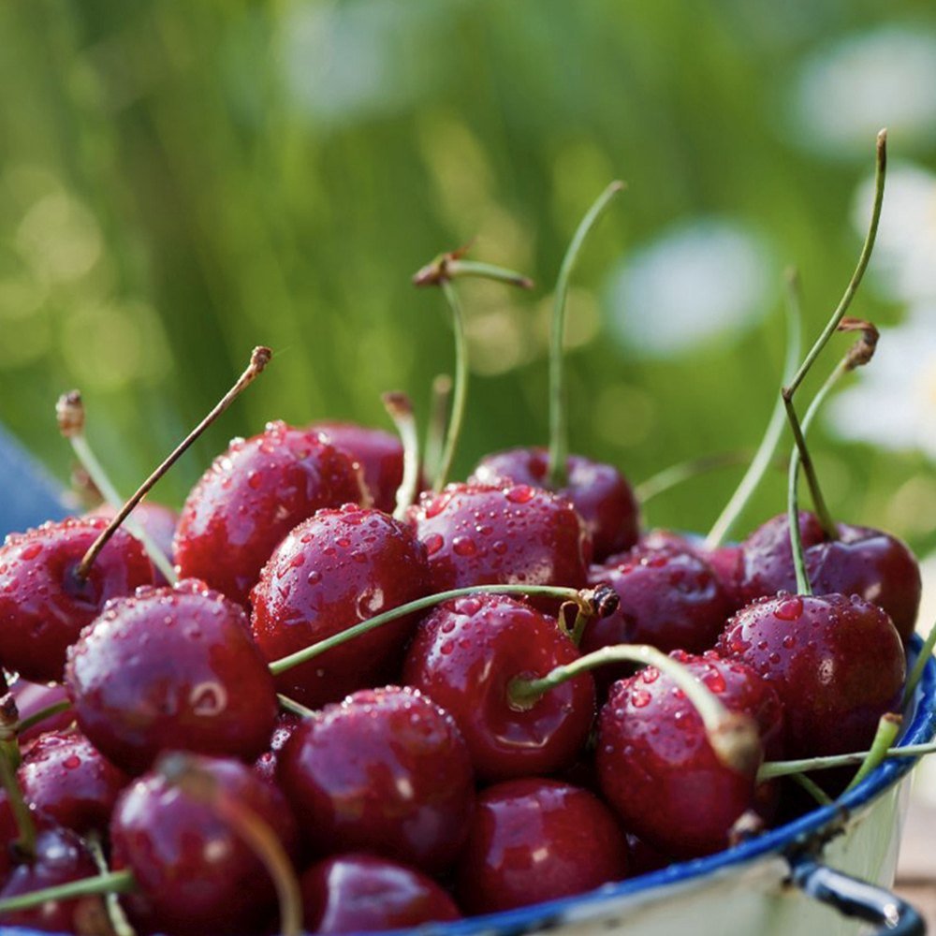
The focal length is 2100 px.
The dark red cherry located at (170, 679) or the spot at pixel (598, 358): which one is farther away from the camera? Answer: spot at pixel (598, 358)
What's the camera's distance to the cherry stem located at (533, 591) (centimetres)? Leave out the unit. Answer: 25.1
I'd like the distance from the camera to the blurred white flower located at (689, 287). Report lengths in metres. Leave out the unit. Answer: 0.622
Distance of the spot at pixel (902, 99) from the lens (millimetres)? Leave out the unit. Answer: 595
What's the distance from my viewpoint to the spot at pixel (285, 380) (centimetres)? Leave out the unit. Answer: 62.1
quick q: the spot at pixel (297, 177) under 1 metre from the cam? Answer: Yes
